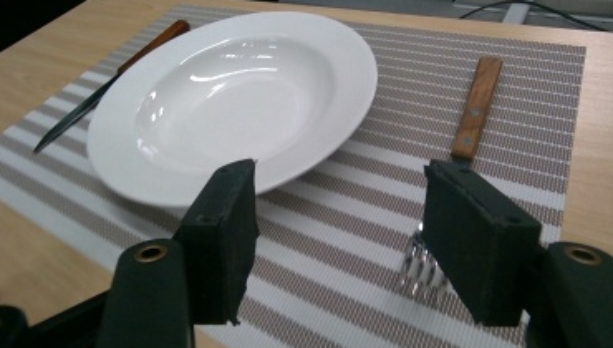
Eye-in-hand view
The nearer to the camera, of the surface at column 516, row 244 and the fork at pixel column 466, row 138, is the surface at column 516, row 244.
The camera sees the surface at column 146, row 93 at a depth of 29 cm.
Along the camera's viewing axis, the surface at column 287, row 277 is 20 cm out.
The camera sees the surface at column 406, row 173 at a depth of 23 cm.
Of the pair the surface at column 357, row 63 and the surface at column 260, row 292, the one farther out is the surface at column 357, row 63.
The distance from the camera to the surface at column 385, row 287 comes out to 18 cm.
